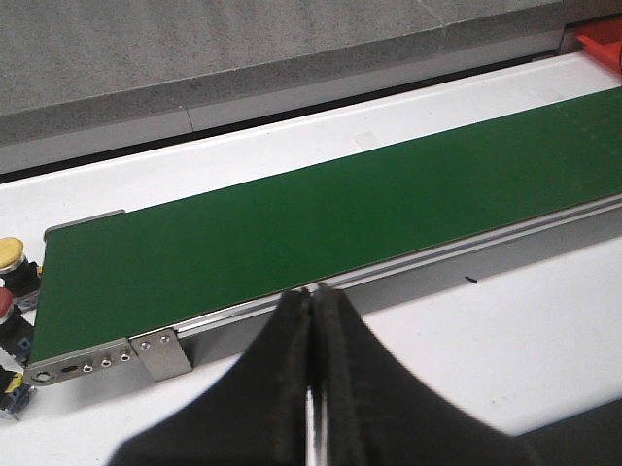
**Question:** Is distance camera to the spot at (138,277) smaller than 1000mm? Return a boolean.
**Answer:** true

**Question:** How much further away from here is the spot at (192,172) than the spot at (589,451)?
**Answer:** 277mm

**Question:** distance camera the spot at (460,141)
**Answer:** 517mm

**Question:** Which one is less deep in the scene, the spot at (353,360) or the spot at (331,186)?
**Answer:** the spot at (353,360)

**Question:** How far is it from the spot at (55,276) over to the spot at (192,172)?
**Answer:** 241mm

